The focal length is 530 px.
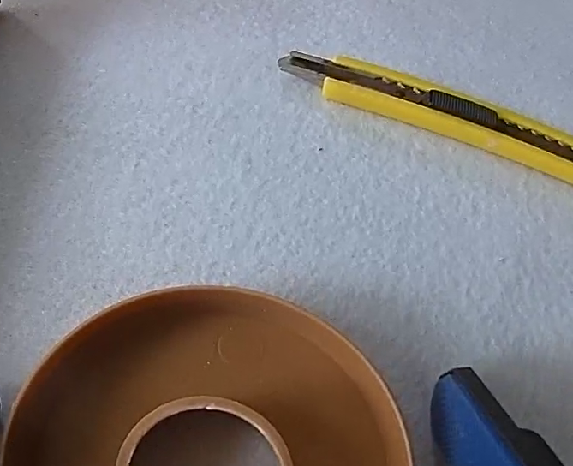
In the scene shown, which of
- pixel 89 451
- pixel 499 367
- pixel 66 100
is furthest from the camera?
pixel 66 100

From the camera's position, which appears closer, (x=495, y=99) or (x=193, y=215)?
(x=193, y=215)

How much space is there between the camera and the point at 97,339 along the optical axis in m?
0.106

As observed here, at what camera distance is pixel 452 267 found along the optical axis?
0.136m

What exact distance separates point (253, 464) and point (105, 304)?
0.166ft

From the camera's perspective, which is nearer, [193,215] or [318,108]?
[193,215]

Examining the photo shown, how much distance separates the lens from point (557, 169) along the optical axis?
0.490 ft

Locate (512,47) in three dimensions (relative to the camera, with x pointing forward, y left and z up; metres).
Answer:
(0.188, -0.092, 0.072)

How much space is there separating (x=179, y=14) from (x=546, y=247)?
0.144 meters

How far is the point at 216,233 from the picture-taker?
132 mm

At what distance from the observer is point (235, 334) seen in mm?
112

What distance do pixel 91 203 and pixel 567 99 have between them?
17.2 centimetres

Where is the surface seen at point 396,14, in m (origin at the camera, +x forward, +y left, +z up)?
(0.187, -0.044, 0.083)

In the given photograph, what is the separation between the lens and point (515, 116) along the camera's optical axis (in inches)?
6.16

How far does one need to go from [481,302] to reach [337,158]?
57 mm

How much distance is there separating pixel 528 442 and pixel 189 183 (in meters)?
0.103

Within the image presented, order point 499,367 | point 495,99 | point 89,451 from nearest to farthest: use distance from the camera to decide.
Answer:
point 89,451, point 499,367, point 495,99

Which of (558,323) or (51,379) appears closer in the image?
(51,379)

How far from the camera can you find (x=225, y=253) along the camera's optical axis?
0.129 m

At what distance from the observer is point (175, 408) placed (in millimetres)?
101

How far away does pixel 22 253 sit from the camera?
0.401 ft

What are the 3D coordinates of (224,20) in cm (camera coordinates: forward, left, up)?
(17.3, 2.0, 7.4)

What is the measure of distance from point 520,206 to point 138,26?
0.138 meters
